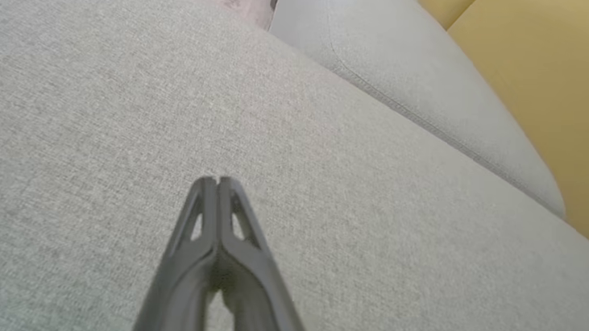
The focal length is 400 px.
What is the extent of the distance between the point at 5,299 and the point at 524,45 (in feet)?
4.555

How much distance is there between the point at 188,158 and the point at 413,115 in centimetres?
52.3

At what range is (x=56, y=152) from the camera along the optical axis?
0.150m

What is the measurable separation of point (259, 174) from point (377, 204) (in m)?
0.089

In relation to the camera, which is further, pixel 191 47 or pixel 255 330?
pixel 191 47

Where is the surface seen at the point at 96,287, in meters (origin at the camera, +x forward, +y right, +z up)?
(0.129, -0.070, -0.044)

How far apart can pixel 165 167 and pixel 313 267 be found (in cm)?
8.7

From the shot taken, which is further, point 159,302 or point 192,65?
point 192,65

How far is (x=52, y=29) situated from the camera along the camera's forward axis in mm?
197

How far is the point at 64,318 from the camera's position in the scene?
118 mm

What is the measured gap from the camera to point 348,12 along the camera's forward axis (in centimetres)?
80.2

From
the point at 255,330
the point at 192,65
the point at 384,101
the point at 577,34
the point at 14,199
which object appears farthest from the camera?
the point at 577,34

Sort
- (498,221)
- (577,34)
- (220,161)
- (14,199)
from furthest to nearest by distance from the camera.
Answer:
(577,34)
(498,221)
(220,161)
(14,199)

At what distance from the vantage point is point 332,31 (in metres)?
0.715

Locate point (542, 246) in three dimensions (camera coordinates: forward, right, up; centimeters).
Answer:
(39.5, 21.9, -7.2)

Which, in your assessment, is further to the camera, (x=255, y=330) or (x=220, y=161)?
(x=220, y=161)

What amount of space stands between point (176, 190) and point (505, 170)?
671 millimetres

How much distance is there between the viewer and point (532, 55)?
3.877ft

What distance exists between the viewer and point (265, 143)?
24.1cm

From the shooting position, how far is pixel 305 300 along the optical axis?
183 mm

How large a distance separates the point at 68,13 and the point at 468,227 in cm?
31.9

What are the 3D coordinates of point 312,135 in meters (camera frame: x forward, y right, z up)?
(0.281, 0.011, 0.021)

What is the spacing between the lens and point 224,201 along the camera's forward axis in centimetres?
9.0
